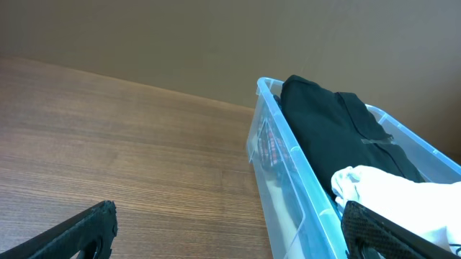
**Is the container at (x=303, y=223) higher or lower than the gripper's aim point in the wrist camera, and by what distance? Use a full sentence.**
In the gripper's frame, the container at (x=303, y=223) sits relative to its pointing line, up or down, at 0.096 m down.

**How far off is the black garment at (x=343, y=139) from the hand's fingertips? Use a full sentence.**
The black garment at (x=343, y=139) lies roughly 0.289 m from the fingertips.

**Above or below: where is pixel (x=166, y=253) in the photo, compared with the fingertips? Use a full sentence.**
Pixel (x=166, y=253) appears below the fingertips in the photo.

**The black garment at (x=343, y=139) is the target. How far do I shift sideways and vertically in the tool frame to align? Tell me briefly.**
You'd move 0.161 m to the right and 0.087 m down.

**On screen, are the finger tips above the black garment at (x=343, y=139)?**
No.

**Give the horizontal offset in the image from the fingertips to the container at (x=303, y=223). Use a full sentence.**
The arm's lateral step to align the jaws with the container at (x=303, y=223) is 0.066 m to the right.

